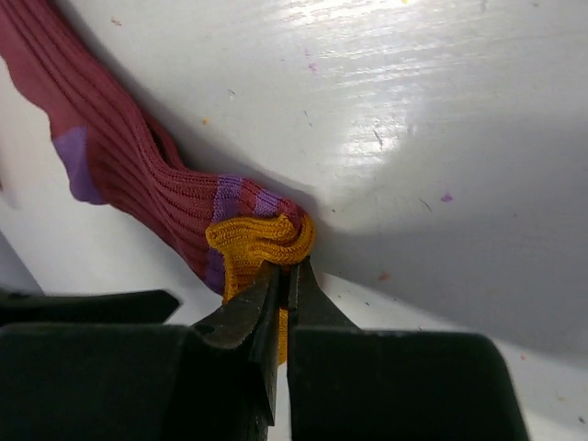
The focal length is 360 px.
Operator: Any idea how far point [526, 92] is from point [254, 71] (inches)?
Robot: About 3.1 in.
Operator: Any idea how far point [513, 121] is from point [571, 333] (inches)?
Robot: About 2.5 in.
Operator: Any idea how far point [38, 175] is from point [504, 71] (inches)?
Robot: About 13.5 in.
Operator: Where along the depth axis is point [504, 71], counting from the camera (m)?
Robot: That's 0.080 m.
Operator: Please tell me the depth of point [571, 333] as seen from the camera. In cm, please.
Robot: I'd say 10.2 cm.
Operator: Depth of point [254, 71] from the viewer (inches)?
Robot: Depth: 4.7 in.
